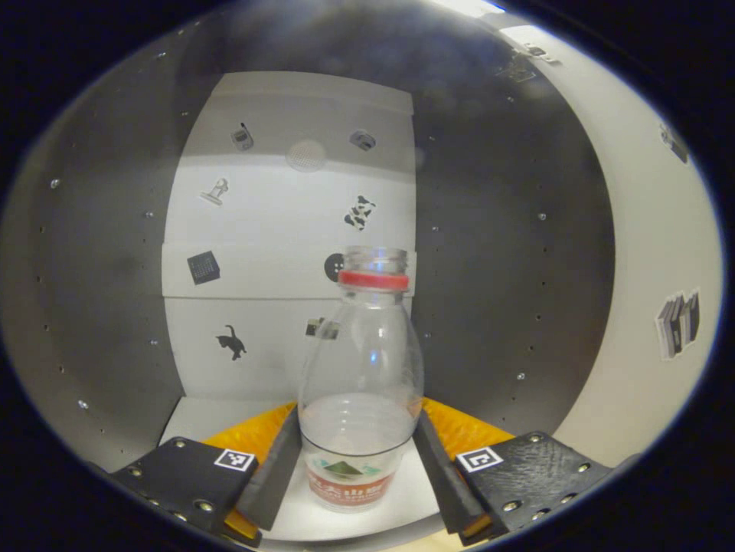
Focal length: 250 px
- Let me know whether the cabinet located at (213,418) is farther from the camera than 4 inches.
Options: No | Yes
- Yes
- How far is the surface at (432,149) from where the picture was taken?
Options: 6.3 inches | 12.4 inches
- 12.4 inches
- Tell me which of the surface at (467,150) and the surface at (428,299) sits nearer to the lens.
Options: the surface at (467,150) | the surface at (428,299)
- the surface at (467,150)
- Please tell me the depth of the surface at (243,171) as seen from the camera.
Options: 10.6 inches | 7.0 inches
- 10.6 inches
